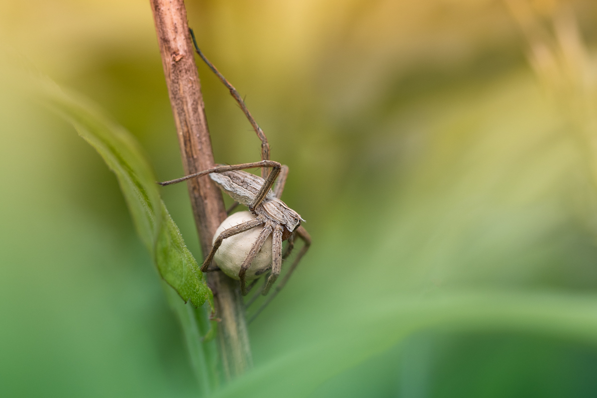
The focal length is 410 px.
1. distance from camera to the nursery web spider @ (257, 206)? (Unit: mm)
53 mm.
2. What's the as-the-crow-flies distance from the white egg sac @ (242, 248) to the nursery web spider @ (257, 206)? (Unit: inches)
0.3 in.
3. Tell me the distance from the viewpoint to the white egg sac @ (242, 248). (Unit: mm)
47 mm.
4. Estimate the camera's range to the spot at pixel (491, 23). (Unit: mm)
60 mm.
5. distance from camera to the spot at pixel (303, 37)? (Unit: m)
0.060 m.
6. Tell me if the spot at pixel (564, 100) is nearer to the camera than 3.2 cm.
No.
